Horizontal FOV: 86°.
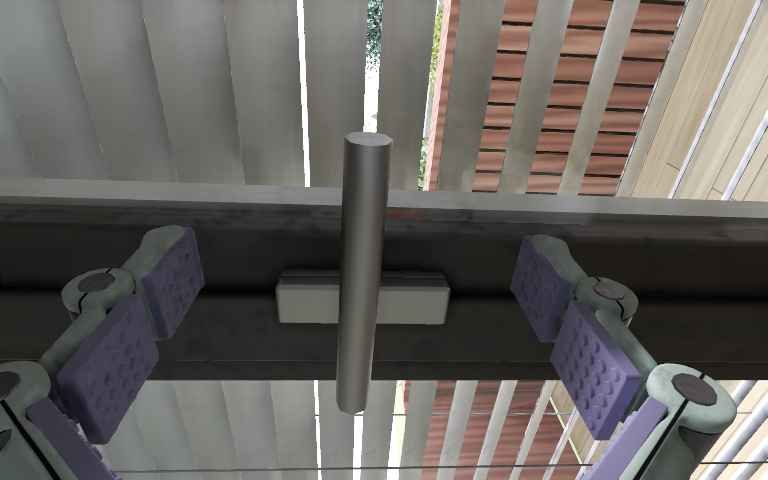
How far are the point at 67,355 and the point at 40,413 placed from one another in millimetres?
17

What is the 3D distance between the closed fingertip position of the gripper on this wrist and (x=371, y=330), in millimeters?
45

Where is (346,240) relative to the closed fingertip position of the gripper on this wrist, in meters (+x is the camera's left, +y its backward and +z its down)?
(0.006, -0.009, -0.006)

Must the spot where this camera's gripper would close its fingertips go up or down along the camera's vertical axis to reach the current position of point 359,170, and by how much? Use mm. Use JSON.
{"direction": "up", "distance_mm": 29}

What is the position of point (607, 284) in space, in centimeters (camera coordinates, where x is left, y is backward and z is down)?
(-6.1, -11.2, 1.2)

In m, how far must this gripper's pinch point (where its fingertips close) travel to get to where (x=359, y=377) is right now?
0.070

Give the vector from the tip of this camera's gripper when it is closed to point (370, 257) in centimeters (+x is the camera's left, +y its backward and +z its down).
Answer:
(-0.3, -1.1, 0.0)

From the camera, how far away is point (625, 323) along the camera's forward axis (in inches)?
4.21

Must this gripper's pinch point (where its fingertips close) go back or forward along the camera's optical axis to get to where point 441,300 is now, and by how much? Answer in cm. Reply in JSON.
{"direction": "forward", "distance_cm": 9.9}

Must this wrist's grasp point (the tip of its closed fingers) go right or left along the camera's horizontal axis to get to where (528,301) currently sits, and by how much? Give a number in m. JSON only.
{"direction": "right", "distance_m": 0.054}

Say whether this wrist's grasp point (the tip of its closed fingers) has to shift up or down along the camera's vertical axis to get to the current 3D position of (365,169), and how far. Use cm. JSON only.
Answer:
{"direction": "up", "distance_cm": 2.9}

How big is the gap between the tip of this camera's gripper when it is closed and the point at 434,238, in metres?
0.108

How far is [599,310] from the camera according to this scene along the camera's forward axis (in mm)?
104

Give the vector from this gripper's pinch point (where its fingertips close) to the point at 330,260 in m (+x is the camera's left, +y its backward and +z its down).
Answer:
(0.024, -0.105, 0.006)

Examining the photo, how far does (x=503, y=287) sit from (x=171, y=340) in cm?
20.9

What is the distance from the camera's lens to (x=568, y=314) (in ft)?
0.357

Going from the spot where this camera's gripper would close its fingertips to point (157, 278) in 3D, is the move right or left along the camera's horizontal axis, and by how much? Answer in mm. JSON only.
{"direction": "left", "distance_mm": 52}

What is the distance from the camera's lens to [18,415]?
71mm

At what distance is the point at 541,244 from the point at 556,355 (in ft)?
0.112

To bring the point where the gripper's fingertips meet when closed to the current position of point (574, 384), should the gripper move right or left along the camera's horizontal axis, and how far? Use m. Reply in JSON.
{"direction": "right", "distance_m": 0.056}
